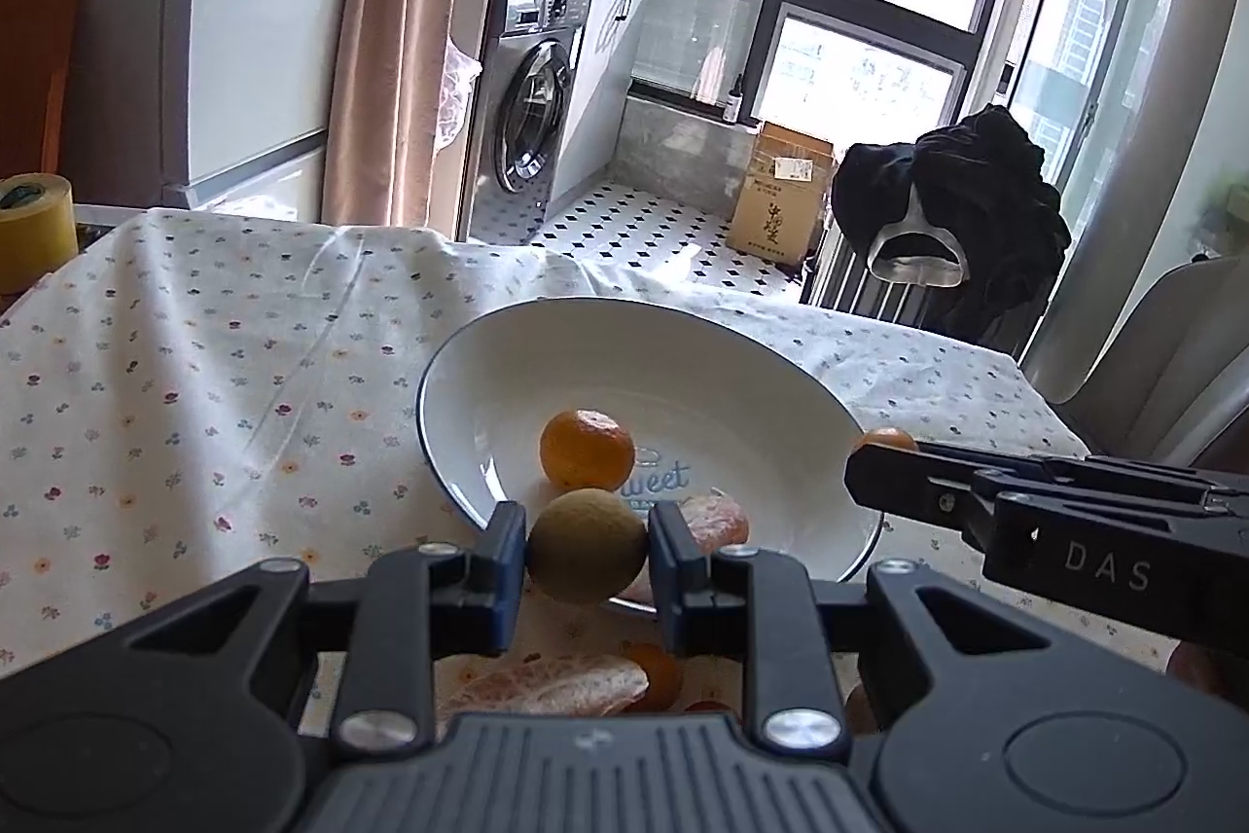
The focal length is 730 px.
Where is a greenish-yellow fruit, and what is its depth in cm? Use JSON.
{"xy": [589, 538], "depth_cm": 13.3}
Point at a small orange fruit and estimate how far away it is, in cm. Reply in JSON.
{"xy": [585, 451], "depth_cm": 29.2}
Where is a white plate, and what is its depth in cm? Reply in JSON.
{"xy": [720, 411], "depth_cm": 37.1}
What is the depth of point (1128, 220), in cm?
103.6
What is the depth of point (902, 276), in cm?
117.9
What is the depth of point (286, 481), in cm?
28.2
